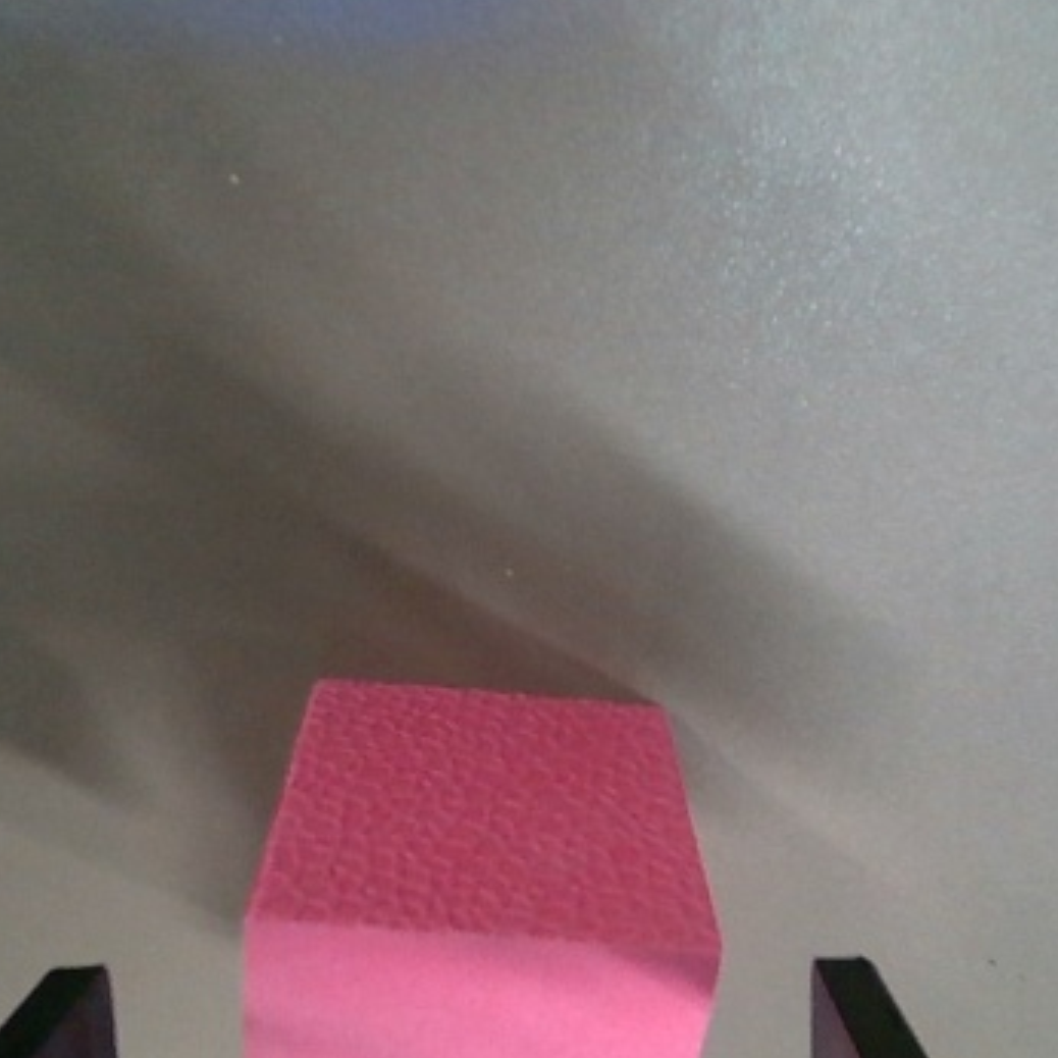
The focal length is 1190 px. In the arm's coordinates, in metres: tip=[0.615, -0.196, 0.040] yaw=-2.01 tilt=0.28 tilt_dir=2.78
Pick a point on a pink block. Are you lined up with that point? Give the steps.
Pink block: pixel (481, 921)
Spot straight below the gripper: (468, 976)
Error right in the picture ~ 0.003 m
Error up in the picture ~ 0.020 m
Picture right, in the arm's axes = (cos(yaw), sin(yaw)) = (cos(-2.01), sin(-2.01)) = (-0.425, -0.905)
Picture up, in the arm's axes = (-sin(yaw), cos(yaw)) = (0.905, -0.425)
Move = error right * picture right + error up * picture up = 0.003 * (-0.425, -0.905) + 0.020 * (0.905, -0.425) = (0.017, -0.011) m
Goal = tip + move = (0.615, -0.196) + (0.017, -0.011) = (0.632, -0.207) m
Distance to move = sqrt(0.017**2 + (-0.011)**2) = 0.02025 m
Lined up (within 0.02 m)? 0.02025 >= 0.02, so no
